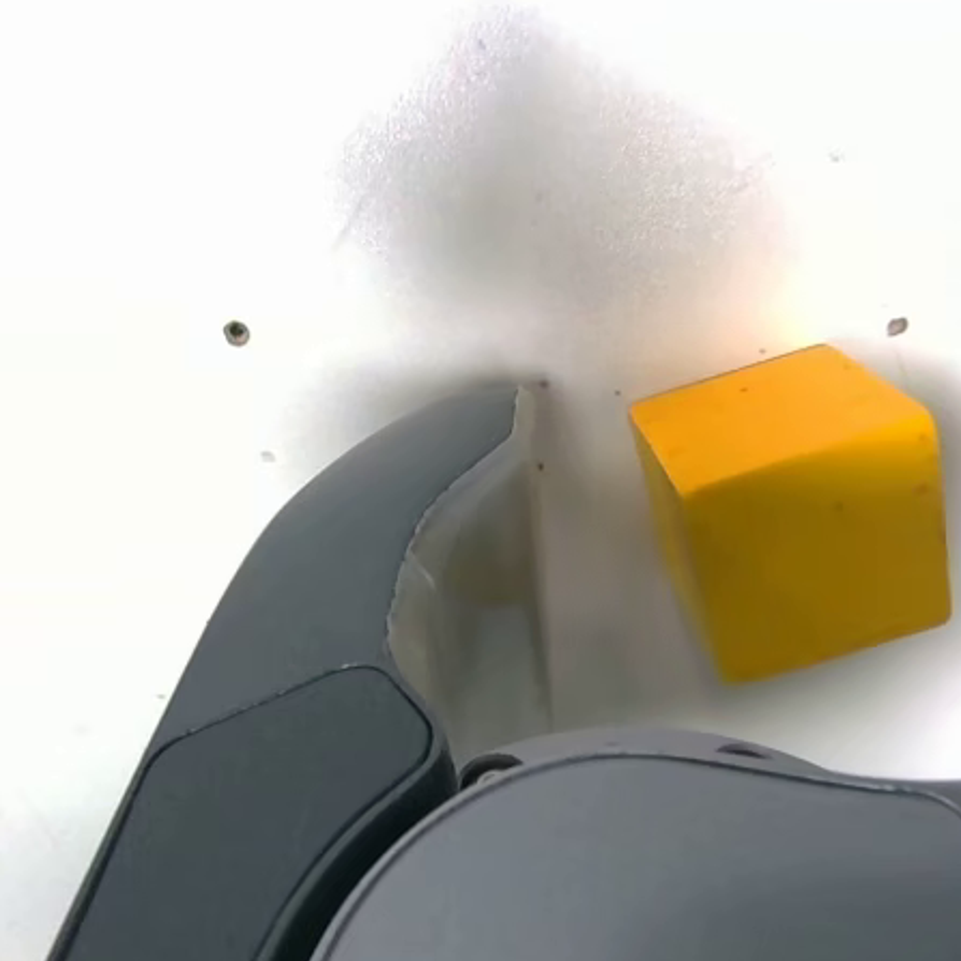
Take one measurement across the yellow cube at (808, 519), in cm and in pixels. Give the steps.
Actual span ≈ 5.3 cm
Edge pixels: (762, 363), (849, 653)
Apparent span = √((849 − 762)² + (653 − 363)²) = 303 px
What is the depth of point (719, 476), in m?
0.127
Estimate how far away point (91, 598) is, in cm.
16.7
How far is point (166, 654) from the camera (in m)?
0.174
